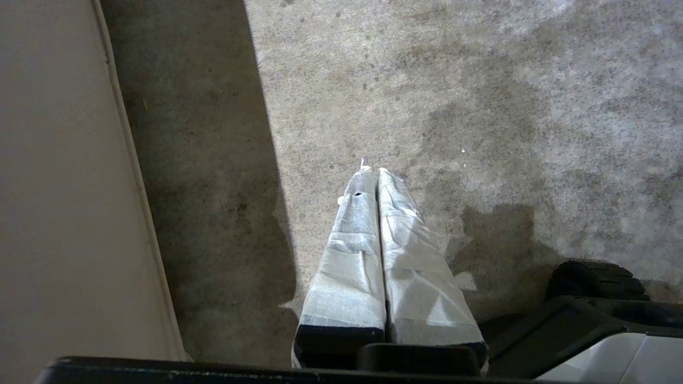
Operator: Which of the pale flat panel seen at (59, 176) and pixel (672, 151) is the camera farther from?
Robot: pixel (672, 151)
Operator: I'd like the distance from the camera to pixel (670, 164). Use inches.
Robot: 20.3in
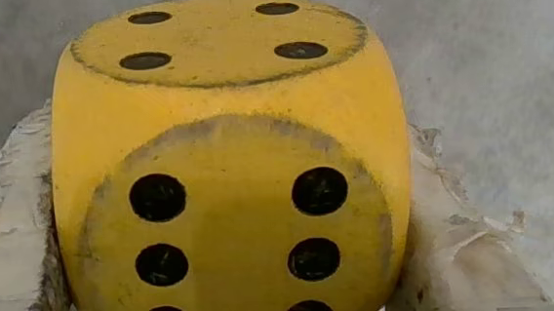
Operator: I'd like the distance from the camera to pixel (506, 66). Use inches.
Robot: 21.4in
